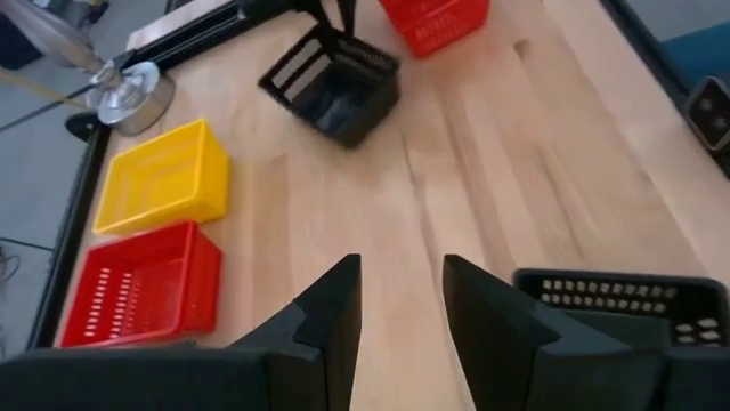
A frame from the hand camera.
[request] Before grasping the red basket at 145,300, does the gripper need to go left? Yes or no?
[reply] Yes.
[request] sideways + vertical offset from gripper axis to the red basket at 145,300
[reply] 0.268 metres to the left and 0.189 metres down.
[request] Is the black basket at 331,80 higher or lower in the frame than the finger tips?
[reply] Higher.
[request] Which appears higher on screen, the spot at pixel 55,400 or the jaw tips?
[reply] The jaw tips.
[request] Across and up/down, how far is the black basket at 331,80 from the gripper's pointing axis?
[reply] 0.059 metres to the left and 0.049 metres up.
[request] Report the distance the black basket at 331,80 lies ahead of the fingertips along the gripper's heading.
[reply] 0.404 metres.
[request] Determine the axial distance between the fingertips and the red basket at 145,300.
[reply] 0.264 metres.
